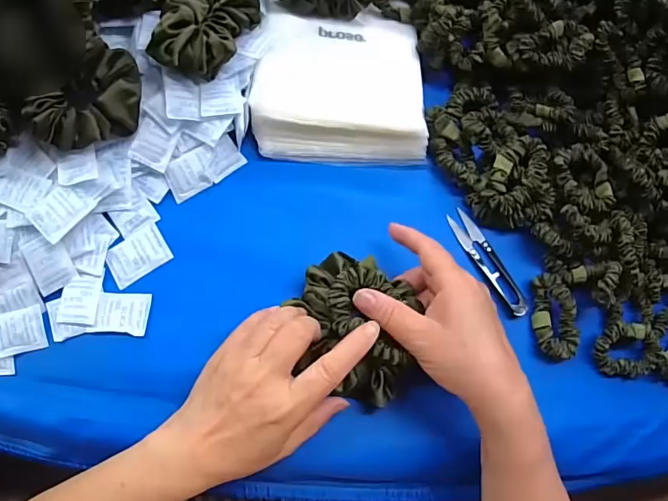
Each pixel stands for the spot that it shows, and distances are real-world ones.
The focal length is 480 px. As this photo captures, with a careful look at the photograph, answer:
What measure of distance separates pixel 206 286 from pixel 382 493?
0.720 ft

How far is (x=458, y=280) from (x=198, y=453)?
7.74 inches

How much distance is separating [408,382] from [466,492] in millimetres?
140

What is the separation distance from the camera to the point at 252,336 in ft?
0.966

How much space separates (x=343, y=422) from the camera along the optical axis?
333mm

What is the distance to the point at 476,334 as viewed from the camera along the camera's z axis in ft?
0.923

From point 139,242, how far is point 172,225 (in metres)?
0.030

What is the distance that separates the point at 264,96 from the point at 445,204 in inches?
6.99

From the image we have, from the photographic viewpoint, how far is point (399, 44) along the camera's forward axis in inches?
16.65

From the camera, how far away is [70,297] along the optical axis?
1.043 feet

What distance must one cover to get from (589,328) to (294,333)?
27.1cm

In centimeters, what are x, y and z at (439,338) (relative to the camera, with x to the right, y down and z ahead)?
(6.4, 5.3, 28.2)

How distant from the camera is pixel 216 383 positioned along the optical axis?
0.281 meters

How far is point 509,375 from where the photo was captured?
0.275 m

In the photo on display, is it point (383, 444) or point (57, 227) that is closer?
point (57, 227)

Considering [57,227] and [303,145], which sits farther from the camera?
[303,145]

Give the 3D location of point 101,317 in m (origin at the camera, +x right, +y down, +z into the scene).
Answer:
(-0.169, 0.047, 0.317)

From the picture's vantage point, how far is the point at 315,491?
34.1cm

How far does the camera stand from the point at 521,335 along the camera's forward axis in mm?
378

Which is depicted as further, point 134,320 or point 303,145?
point 303,145

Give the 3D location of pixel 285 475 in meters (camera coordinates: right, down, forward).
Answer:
(-0.036, 0.170, 0.333)
